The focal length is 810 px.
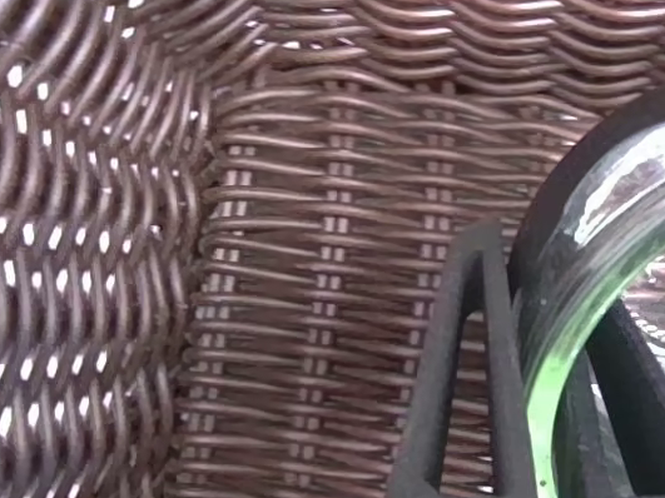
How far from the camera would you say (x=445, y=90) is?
0.172m

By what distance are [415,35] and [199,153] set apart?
0.049 metres

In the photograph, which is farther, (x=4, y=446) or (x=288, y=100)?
(x=288, y=100)

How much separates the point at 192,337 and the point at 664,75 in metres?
0.109

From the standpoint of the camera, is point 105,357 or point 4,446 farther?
point 105,357

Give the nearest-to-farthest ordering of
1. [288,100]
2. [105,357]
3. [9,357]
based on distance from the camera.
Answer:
1. [9,357]
2. [105,357]
3. [288,100]

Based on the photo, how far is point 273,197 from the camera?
6.78 inches

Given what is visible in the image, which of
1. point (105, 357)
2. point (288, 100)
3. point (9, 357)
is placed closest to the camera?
point (9, 357)

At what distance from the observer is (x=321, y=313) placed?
0.552 feet

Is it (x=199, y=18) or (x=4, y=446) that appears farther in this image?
(x=199, y=18)

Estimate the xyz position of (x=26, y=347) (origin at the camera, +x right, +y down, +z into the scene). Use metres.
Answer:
(-0.046, 0.015, 0.133)

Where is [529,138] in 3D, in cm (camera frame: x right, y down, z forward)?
(4.2, -2.4, 16.8)

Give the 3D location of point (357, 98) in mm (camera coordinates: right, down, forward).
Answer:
(6, -32, 173)

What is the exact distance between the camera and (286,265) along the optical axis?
0.558 feet

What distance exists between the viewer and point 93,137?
0.475 feet

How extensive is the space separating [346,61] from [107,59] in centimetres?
5.0

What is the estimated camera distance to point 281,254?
17.0 centimetres

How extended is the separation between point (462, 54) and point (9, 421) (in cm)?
10.5

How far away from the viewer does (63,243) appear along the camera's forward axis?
0.139m

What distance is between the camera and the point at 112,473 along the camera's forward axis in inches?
6.17

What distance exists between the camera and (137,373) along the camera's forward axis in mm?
161

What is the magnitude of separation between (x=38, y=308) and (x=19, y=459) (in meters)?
0.024

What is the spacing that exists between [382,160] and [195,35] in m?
0.044
